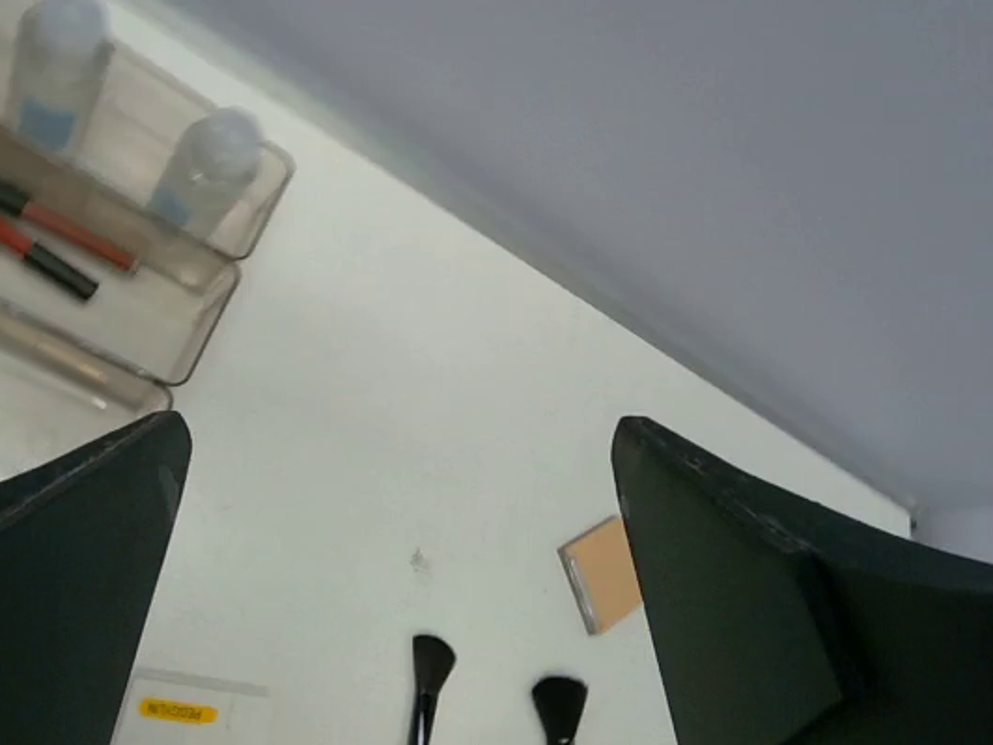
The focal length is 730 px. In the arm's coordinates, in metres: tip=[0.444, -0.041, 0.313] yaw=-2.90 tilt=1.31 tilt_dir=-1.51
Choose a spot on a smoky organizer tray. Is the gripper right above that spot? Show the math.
Smoky organizer tray: at (193, 325)
Spot straight below the gripper: (107, 549)
Offset right in the image ≈ 0.027 m
Offset up in the image ≈ 0.130 m
Image right, in the arm's axes = (cos(yaw), sin(yaw)) = (cos(-2.90), sin(-2.90)) = (-0.971, -0.239)
Image up, in the arm's axes = (-sin(yaw), cos(yaw)) = (0.239, -0.971)
Move = offset right × image right + offset up × image up = 0.027 × (-0.971, -0.239) + 0.130 × (0.239, -0.971) = (0.005, -0.133) m
New position = tip + move = (0.444, -0.041) + (0.005, -0.133) = (0.449, -0.174) m
Length of the move = √(0.005² + (-0.133)²) = 0.133 m
Lined up (within 0.02 m)? 0.133 ≥ 0.02, so no
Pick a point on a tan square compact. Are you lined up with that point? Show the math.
Tan square compact: at (603, 574)
Spot straight below the gripper: (107, 549)
Offset right in the image ≈ 0.346 m
Offset up in the image ≈ 0.001 m
Image right, in the arm's axes = (cos(yaw), sin(yaw)) = (cos(-2.90), sin(-2.90)) = (-0.971, -0.239)
Image up, in the arm's axes = (-sin(yaw), cos(yaw)) = (0.239, -0.971)
Move = offset right × image right + offset up × image up = 0.346 × (-0.971, -0.239) + 0.001 × (0.239, -0.971) = (-0.336, -0.084) m
New position = tip + move = (0.444, -0.041) + (-0.336, -0.084) = (0.108, -0.125) m
Length of the move = √((-0.336)² + (-0.084)²) = 0.346 m
Lined up (within 0.02 m)? 0.346 ≥ 0.02, so no
